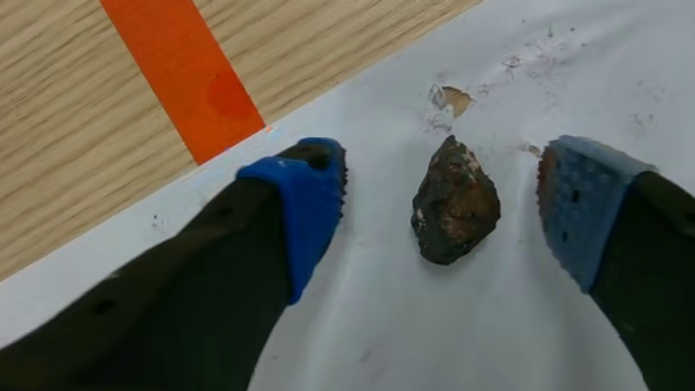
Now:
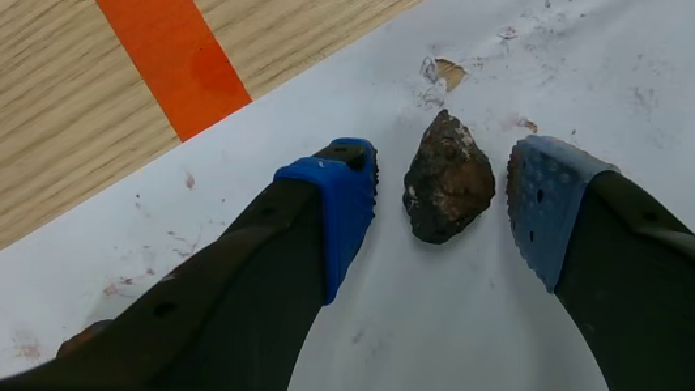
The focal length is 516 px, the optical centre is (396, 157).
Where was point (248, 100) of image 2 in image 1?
[262, 124]
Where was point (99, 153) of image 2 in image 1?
[118, 176]
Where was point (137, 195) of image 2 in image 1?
[155, 216]
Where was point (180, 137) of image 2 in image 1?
[197, 161]
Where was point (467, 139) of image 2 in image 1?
[473, 164]
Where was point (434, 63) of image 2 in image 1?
[441, 90]
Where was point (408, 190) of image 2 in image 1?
[416, 213]
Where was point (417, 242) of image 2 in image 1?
[425, 263]
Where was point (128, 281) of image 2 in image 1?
hidden
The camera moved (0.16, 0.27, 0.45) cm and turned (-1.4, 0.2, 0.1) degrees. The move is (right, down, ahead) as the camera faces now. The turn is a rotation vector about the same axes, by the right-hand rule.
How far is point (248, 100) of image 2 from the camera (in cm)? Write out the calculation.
In image 1: (262, 124)
Lens distortion: small
Without the rotation = (262, 124) rotated by (1.4, -0.2, -0.1) degrees = (260, 112)
Parallax in x = 260 - 248 = 12 px
Pixels from centre = 260 - 396 = -136 px
Depth = (focal length * move right - pixels from centre * move ahead) / parallax = (516 * 0.16 - (-136) * 0.45) / 12 = (82.56 - (-61.2)) / 12 = 143.76 / 12 = 12.0 cm
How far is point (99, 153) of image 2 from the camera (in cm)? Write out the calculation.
In image 1: (118, 176)
Lens distortion: small
Without the rotation = (118, 176) rotated by (1.4, -0.2, -0.1) degrees = (116, 164)
Parallax in x = 116 - 99 = 17 px
Pixels from centre = 116 - 396 = -280 px
Depth = (focal length * move right - pixels from centre * move ahead) / parallax = (516 * 0.16 - (-280) * 0.45) / 17 = (82.56 - (-126)) / 17 = 208.56 / 17 = 12.3 cm
